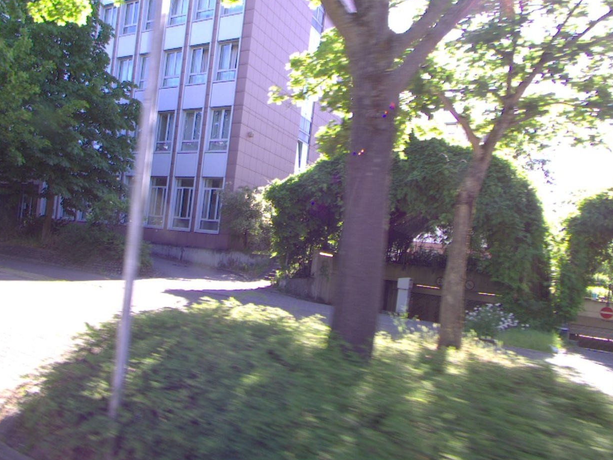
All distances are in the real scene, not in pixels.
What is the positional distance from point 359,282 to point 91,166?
17.2m

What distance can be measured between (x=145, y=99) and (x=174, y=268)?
19263 millimetres

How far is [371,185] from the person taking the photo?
3961mm

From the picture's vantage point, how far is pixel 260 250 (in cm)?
2631

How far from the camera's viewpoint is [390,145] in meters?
4.12

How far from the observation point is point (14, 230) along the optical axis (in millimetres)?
20781

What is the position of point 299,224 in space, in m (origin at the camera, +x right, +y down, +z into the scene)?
(-0.29, -0.16, 18.63)

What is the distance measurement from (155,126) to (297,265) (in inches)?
711

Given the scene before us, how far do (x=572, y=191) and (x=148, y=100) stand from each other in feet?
56.4

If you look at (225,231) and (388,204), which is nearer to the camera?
(388,204)

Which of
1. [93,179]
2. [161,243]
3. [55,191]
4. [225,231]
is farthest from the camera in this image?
[161,243]

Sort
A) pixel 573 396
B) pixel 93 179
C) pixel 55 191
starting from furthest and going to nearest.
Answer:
pixel 93 179 > pixel 55 191 > pixel 573 396

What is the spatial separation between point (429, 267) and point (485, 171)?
24.6 meters

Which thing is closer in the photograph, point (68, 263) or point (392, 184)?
point (392, 184)

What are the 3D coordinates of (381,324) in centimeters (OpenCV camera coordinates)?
(61, 74, 408)

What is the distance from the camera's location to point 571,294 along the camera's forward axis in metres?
14.6

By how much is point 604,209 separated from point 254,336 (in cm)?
1334

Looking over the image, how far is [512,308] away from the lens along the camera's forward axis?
1502 centimetres

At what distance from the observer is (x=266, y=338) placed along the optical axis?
4106mm

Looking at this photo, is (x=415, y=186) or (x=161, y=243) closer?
(x=415, y=186)

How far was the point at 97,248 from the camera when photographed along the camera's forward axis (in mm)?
16986

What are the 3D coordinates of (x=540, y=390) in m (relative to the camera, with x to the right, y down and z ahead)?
(1.74, 1.16, 3.80)

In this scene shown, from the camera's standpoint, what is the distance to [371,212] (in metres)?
3.97
